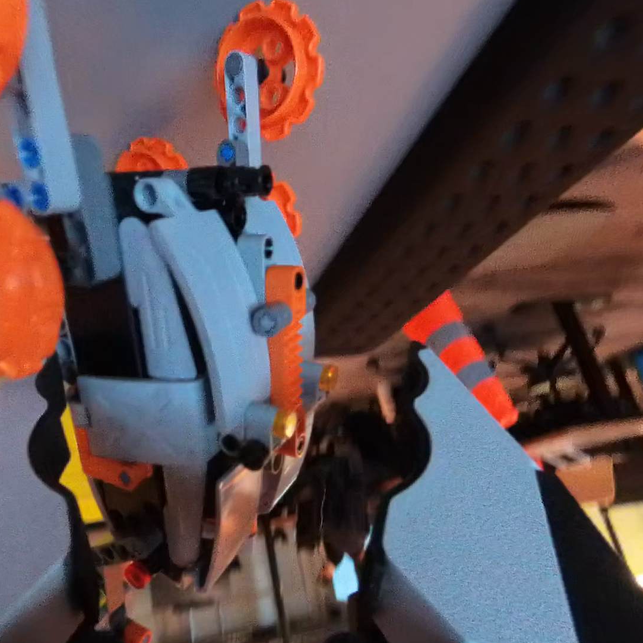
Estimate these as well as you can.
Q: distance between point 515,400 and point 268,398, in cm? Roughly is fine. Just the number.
483
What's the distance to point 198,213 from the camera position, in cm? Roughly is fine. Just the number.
11
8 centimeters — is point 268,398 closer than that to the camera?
no
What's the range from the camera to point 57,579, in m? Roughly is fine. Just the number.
0.06
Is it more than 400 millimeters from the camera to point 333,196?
no
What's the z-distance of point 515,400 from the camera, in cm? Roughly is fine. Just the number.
459
